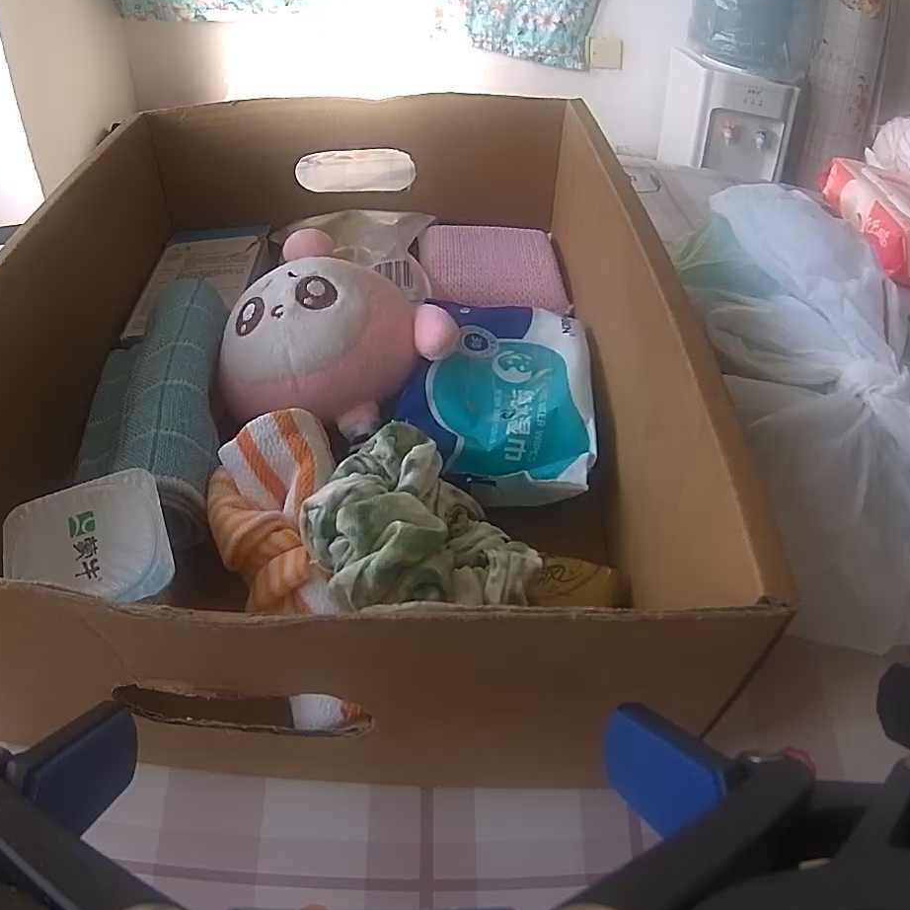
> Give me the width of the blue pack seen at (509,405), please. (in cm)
Somewhere near 7.8 centimeters.
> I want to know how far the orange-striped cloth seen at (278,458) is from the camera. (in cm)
It's roughly 25.6 centimeters from the lens.
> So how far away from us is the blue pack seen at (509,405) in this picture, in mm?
Maybe 289 millimeters.
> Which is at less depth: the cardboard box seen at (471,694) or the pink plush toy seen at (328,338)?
The cardboard box is in front.
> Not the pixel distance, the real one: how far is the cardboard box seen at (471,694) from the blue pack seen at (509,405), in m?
Somewhere around 0.147 meters.
